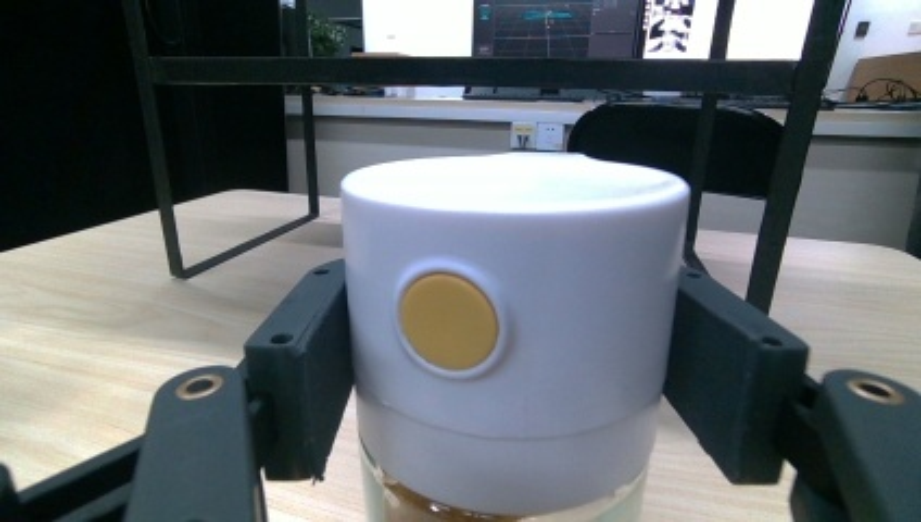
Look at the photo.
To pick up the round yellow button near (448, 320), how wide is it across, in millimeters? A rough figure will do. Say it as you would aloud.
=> Fifteen millimetres.
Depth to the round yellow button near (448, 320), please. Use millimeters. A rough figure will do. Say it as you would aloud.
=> Seventy millimetres.
